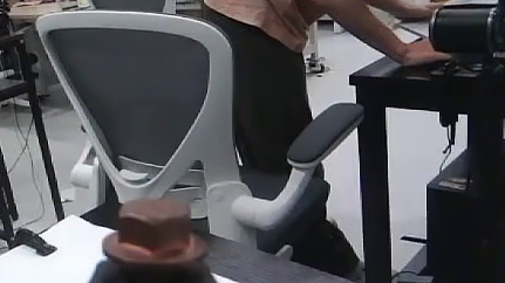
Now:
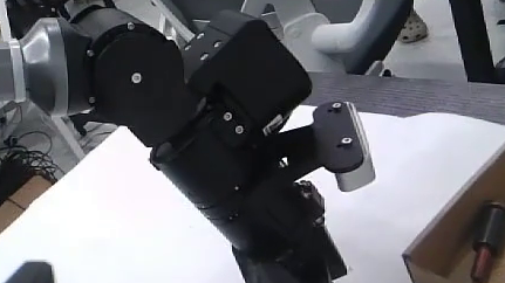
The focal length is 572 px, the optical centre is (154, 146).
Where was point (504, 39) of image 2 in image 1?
[404, 254]
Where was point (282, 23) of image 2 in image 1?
[207, 184]
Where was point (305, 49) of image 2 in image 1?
[223, 215]
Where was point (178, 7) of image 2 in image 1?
[108, 140]
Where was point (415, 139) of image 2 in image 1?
out of view
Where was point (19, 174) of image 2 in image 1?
out of view
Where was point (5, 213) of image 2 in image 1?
out of view
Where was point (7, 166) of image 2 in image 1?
out of view
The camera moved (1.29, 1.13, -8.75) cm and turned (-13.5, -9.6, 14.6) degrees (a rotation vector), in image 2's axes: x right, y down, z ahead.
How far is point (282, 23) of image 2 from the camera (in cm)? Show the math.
Match in image 1: (207, 184)
Lens distortion: small
Corrected for the turn = (207, 184) rotated by (13.5, 9.6, -14.6) degrees = (298, 20)
Shift in x = 298 − 282 = 16 px
Pixels from centre = 298 − 154 = 144 px
Depth = (focal length × move right − pixels from centre × move ahead) ÷ shift = (572 × 1.29 − 144 × (-8.75)) ÷ 16 = (737.88 − (-1260)) ÷ 16 = 1997.88 ÷ 16 = 124.9 cm
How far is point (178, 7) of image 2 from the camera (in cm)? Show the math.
Match in image 1: (108, 140)
Lens distortion: small
Corrected for the turn = (108, 140) rotated by (13.5, 9.6, -14.6) degrees = (186, 3)
Shift in x = 186 − 178 = 8 px, too small to triangulate
Depth by eye ≈ 140.5 cm
